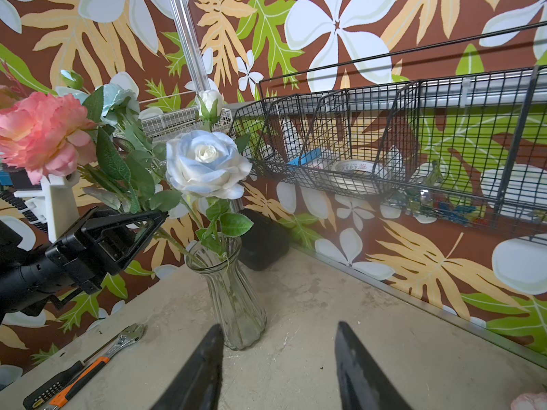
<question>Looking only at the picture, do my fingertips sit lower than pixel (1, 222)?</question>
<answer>Yes.</answer>
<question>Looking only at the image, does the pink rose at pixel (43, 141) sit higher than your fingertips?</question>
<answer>Yes.</answer>
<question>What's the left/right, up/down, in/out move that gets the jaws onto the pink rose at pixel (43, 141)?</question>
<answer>From the current fingertip position, the pink rose at pixel (43, 141) is reached by moving 22.9 cm to the left, 3.9 cm up and 16.0 cm forward.</answer>
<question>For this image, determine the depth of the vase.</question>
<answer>The camera is separated from the vase by 42.6 cm.</answer>
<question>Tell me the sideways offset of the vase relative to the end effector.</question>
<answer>The sideways correction needed to align the end effector with the vase is 7.4 cm to the left.</answer>
